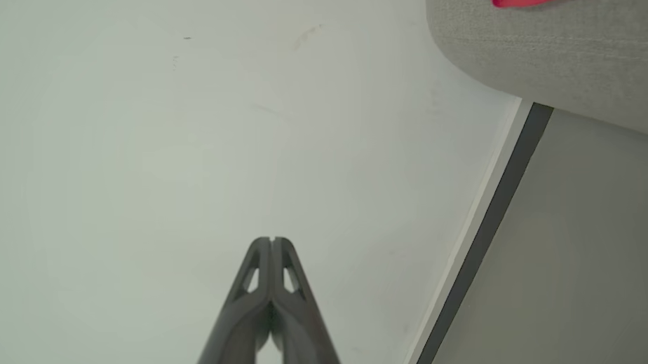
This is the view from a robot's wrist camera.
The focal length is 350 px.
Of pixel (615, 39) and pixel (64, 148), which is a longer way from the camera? pixel (64, 148)
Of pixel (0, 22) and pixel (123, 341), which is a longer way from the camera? pixel (123, 341)
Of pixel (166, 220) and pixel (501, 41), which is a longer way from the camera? pixel (166, 220)
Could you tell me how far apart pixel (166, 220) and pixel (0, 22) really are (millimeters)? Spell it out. three hundred seventy-one millimetres
